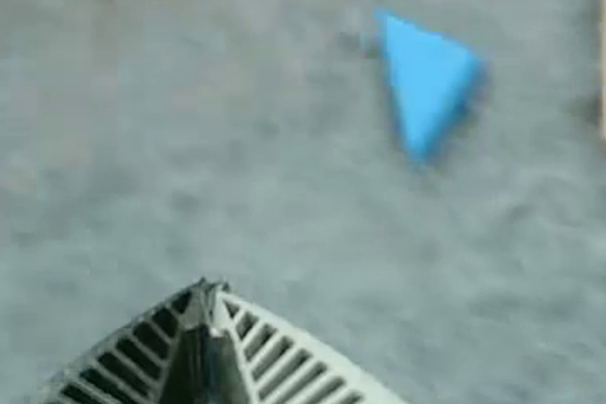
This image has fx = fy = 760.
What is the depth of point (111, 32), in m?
0.278
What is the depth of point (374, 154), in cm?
21.5
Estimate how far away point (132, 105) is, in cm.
26.3
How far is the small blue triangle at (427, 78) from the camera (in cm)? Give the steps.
Physical size ≈ 2.4 cm
Edge pixels: (390, 88), (481, 65)
Size in pixels = √((481 - 390)² + (88 - 65)²) = 94 px
Distance from the camera = focal length × physical size / size in pixels = 760 × 2.4 / 94 = 19.4 cm
